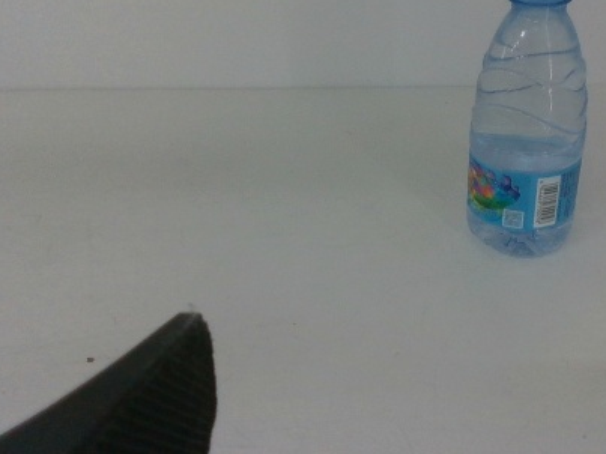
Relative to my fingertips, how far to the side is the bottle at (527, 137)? Right 0.069 m
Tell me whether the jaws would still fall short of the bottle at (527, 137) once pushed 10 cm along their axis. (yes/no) Yes
